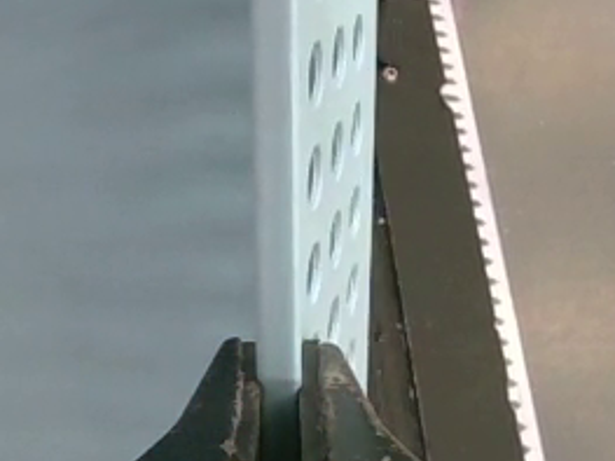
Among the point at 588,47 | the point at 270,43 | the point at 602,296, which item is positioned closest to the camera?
the point at 270,43

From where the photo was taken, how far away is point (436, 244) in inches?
20.49

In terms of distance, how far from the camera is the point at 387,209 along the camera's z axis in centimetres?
51.7

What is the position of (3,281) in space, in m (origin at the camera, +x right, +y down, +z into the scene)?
(-0.063, 0.011, 0.209)

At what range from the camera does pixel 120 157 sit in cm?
19.6

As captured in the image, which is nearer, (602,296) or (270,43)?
(270,43)

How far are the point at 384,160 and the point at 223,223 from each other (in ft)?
1.10

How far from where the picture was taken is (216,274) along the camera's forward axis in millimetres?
202

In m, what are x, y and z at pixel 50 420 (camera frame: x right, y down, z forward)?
(-0.056, 0.041, 0.217)

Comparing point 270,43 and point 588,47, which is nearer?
point 270,43

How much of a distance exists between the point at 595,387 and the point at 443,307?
0.305 ft

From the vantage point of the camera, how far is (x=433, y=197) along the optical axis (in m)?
0.53

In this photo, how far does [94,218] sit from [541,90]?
442 mm

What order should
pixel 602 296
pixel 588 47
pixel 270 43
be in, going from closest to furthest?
pixel 270 43
pixel 602 296
pixel 588 47

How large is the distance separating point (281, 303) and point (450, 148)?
1.441ft

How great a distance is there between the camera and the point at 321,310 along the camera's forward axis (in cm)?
14.5

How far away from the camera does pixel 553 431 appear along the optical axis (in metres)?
0.50

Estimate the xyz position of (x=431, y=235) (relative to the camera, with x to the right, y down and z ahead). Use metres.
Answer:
(0.063, 0.002, 0.521)

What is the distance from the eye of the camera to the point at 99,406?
0.706 feet

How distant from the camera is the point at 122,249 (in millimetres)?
203

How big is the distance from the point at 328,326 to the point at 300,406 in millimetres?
35

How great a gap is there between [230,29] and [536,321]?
1.238 feet
